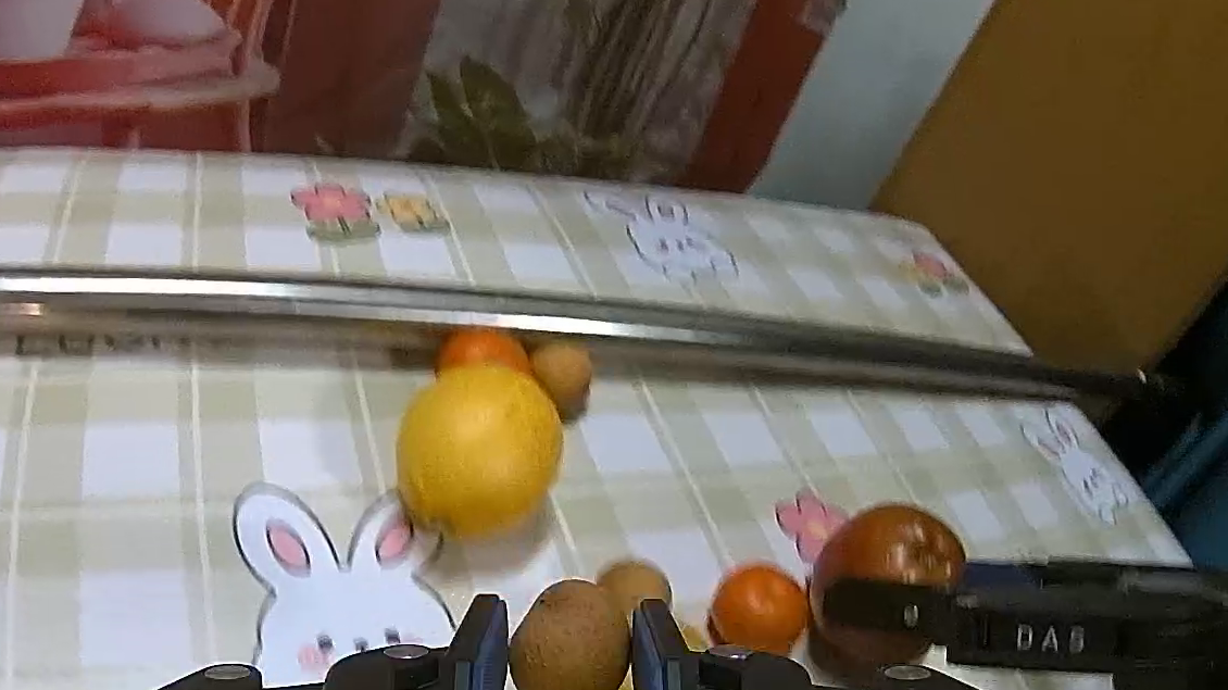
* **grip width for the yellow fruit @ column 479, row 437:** 0.055 metres
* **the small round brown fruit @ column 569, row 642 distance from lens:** 0.129 metres
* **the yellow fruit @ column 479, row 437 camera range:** 0.256 metres
